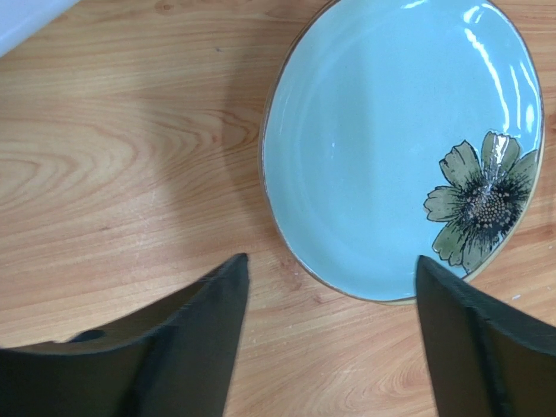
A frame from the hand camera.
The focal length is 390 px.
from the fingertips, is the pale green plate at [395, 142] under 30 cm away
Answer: Yes.
